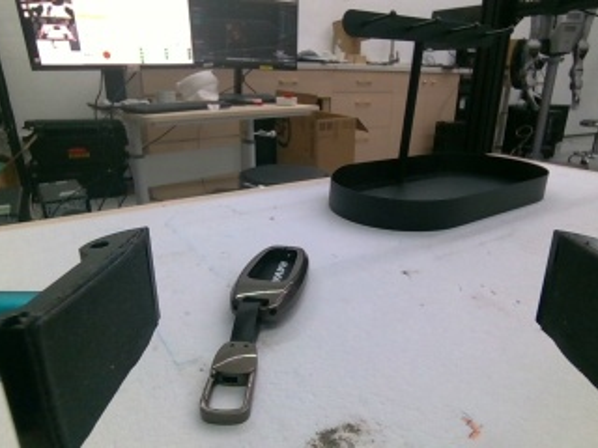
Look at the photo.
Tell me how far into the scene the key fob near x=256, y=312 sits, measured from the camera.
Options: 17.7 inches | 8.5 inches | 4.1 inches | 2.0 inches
8.5 inches

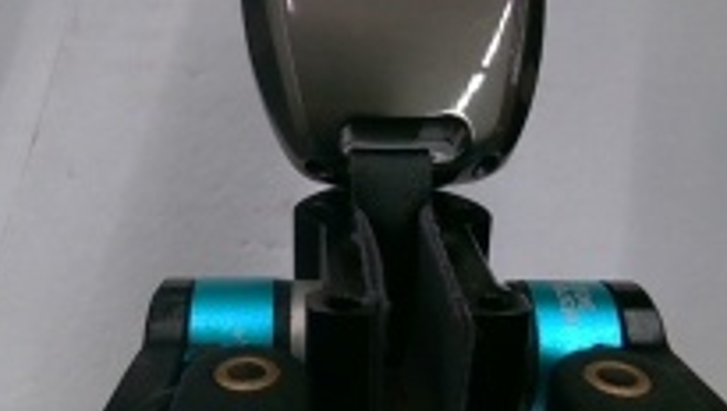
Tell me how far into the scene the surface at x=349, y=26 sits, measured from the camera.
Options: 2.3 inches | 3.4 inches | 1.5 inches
3.4 inches

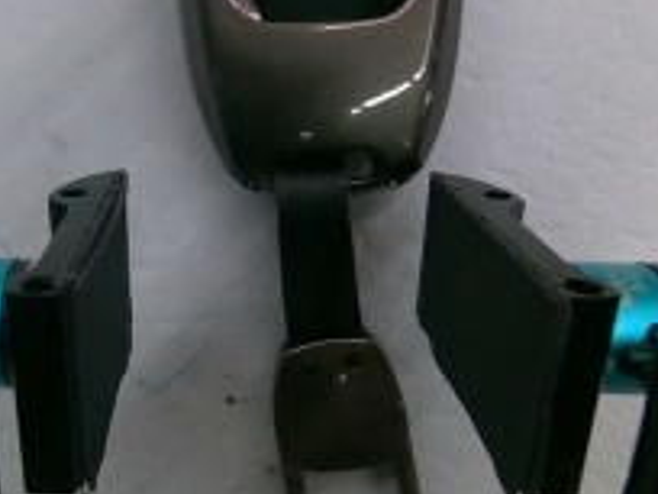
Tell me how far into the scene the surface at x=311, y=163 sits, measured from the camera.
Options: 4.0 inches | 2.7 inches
4.0 inches

